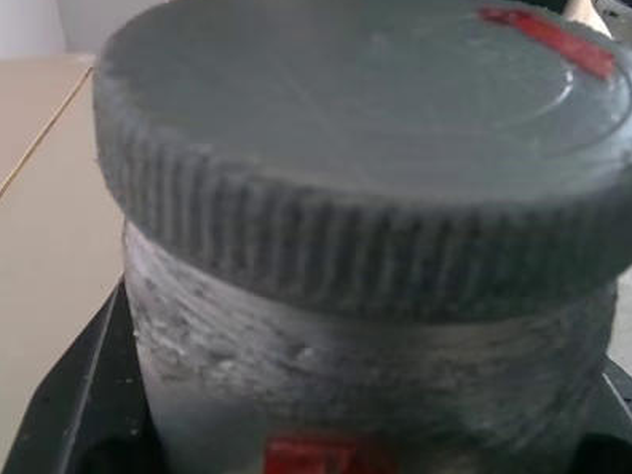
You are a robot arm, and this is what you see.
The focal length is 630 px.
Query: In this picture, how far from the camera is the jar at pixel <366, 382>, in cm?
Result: About 5.4 centimetres.
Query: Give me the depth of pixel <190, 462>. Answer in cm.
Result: Estimated at 6.0 centimetres.
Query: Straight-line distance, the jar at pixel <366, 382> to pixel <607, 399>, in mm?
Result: I'd say 30 millimetres.
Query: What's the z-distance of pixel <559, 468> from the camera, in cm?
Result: Roughly 6.5 centimetres from the viewpoint.
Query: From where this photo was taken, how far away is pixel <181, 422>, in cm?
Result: The camera is 5.8 centimetres from pixel <181, 422>.
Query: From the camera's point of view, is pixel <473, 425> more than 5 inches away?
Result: no
